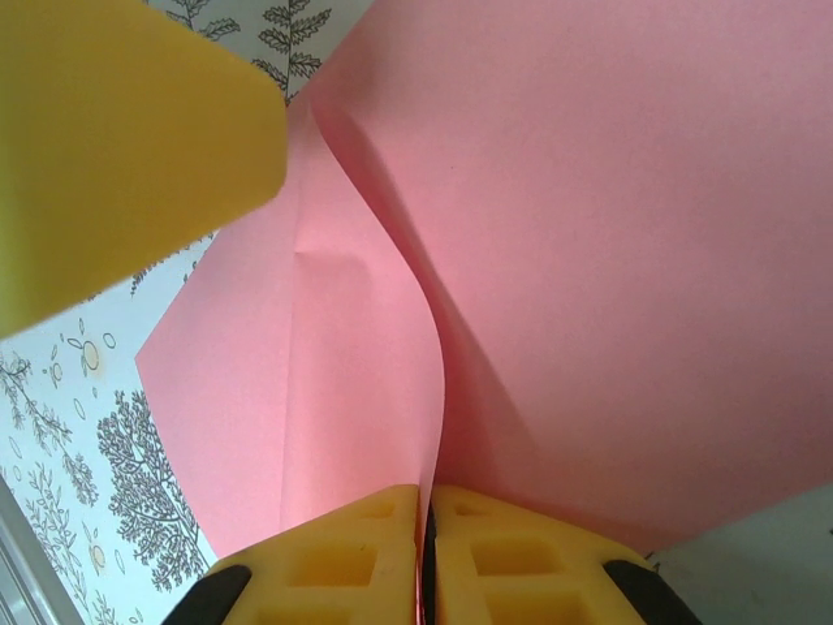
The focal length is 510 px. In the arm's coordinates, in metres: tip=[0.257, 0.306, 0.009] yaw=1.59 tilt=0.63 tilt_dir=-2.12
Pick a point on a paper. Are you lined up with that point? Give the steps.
Paper: at (625, 262)
Spot straight below the gripper: (428, 504)
Offset right in the image ≈ 0.033 m
Offset up in the image ≈ 0.044 m
Image right, in the arm's axes = (cos(yaw), sin(yaw)) = (cos(1.59), sin(1.59)) = (-0.019, 1.000)
Image up, in the arm's axes = (-sin(yaw), cos(yaw)) = (-1.000, -0.019)
Move = offset right × image right + offset up × image up = 0.033 × (-0.019, 1.000) + 0.044 × (-1.000, -0.019) = (-0.045, 0.032) m
New position = tip + move = (0.257, 0.306) + (-0.045, 0.032) = (0.212, 0.338) m
Length of the move = √((-0.045)² + 0.032²) = 0.055 m
Lined up (within 0.02 m)? 0.055 ≥ 0.02, so no
